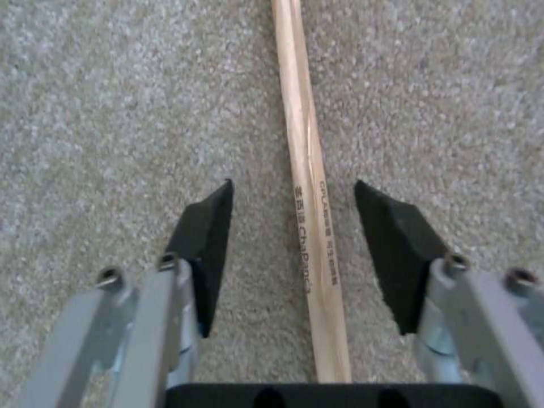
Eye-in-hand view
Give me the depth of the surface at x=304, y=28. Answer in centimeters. about 16.9 centimeters
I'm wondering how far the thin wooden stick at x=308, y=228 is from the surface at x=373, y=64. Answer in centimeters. about 8.6 centimeters
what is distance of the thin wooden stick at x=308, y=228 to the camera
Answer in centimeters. about 15.0 centimeters
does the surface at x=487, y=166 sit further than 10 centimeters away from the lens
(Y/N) Y
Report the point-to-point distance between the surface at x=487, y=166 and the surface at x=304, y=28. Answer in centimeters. about 12.6 centimeters
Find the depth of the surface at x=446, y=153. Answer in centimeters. about 16.3 centimeters
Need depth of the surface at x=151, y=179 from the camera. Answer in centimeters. about 17.9 centimeters
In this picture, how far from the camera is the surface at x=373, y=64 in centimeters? about 16.6 centimeters
